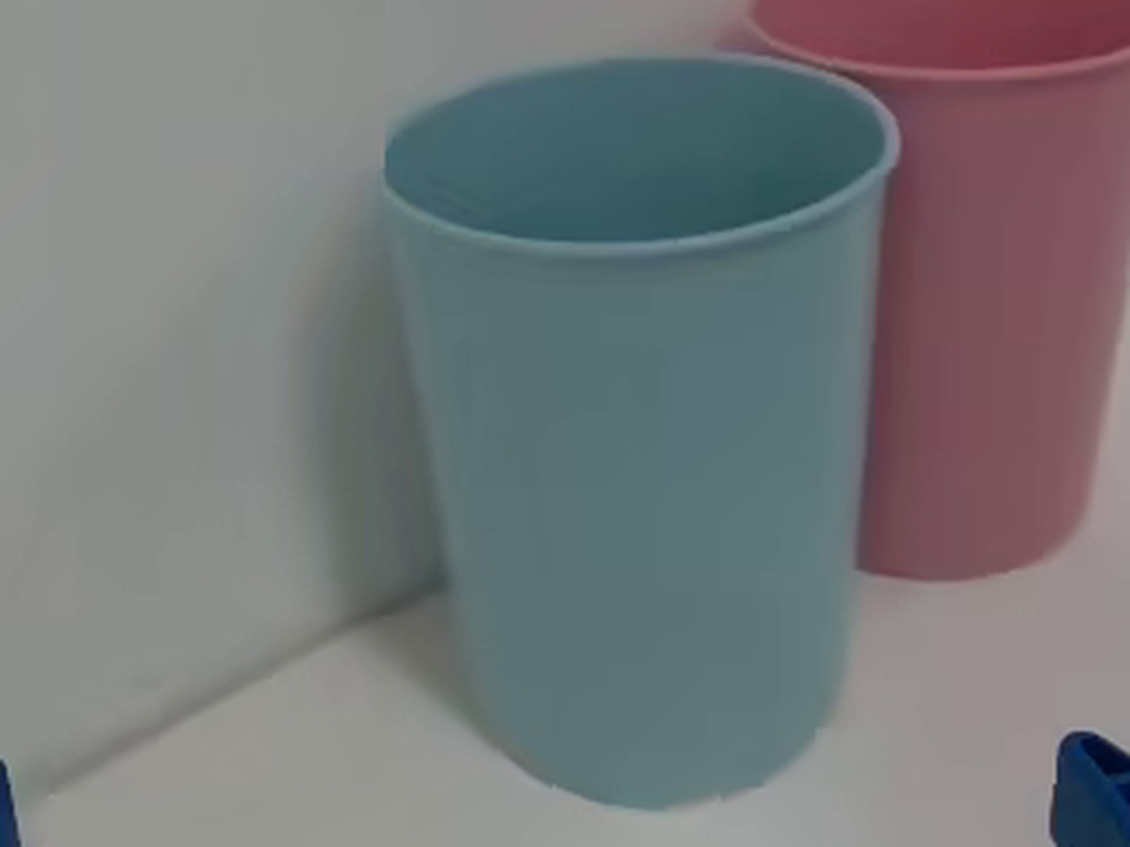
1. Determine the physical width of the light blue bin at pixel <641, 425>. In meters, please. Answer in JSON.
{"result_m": 0.140}
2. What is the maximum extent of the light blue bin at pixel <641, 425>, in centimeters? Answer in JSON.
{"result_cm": 26.7}
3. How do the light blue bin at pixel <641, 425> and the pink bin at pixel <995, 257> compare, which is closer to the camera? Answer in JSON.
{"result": "light blue bin"}
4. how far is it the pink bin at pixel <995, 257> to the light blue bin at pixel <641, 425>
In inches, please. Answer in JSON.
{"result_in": 7.0}
